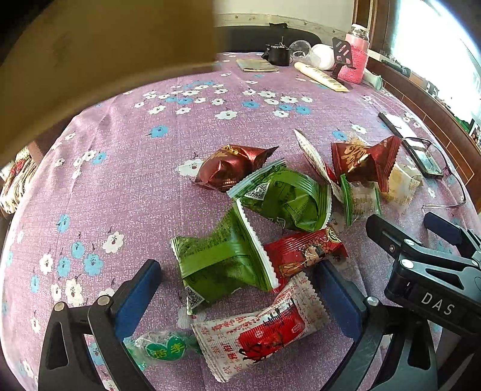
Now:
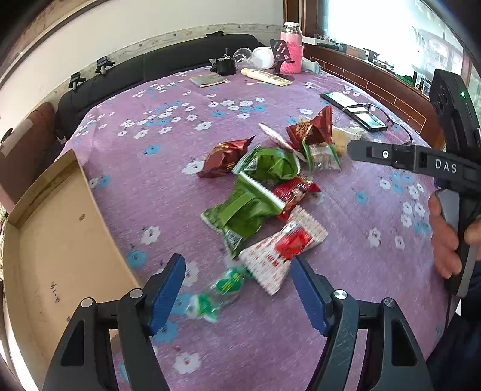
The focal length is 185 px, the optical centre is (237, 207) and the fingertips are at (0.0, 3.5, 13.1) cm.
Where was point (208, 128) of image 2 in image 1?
[231, 119]
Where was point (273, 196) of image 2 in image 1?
[265, 260]
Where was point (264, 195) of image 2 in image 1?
[255, 251]
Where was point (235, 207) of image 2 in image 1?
[205, 259]
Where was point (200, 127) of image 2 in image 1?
[222, 115]
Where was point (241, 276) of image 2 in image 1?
[186, 347]
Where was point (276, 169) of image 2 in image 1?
[293, 209]
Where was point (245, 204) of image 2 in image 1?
[219, 262]
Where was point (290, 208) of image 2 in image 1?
[292, 275]
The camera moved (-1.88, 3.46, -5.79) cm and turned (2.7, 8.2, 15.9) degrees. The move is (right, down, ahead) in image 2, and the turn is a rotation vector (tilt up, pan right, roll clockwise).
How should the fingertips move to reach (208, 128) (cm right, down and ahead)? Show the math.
Match in image 1: (231, 119)
Lens distortion: small
Corrected for the turn = (231, 119) rotated by (-2.7, -8.2, -15.9) degrees = (182, 136)
Parallax in x = 182 - 208 = -26 px
Pixels from centre = 182 - 237 = -55 px
Depth = (focal length × move right - pixels from centre × move ahead) / parallax = (185 × (-1.88) - (-55) × (-5.79)) / (-26) = (-347.8 - 318.45) / (-26) = -666.25 / (-26) = 25.6 cm
Right of the camera ≈ -4.4 cm
Down from the camera ≈ -11.8 cm
Offset = (right, down, depth) - fingertips = (-4.4, -11.8, 25.6) - (0.0, 3.5, 13.1) = (-4.4, -15.3, 12.5) cm
If I closed now, would that point be between the fingertips? no
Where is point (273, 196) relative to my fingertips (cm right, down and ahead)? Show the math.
Match in image 1: (265, 260)
Lens distortion: small
Corrected for the turn = (265, 260) rotated by (-2.7, -8.2, -15.9) degrees = (253, 262)
Parallax in y = 262 - 196 = 66 px
Pixels from centre = 262 - 207 = 55 px
Depth = (focal length × move down - pixels from centre × move ahead) / parallax = (185 × 3.46 - 55 × (-5.79)) / 66 = (640.1 - (-318.45)) / 66 = 958.55 / 66 = 14.5 cm
Right of the camera = (x - centre x) × depth / focal length = (273 - 237) × 14.5 / 185 = 2.8 cm
Down from the camera = (y - centre y) × depth / focal length = (196 - 207) × 14.5 / 185 = -0.9 cm
Offset = (right, down, depth) - fingertips = (2.8, -0.9, 14.5) - (0.0, 3.5, 13.1) = (2.8, -4.4, 1.4) cm
If I closed now, would that point be between the fingertips? no
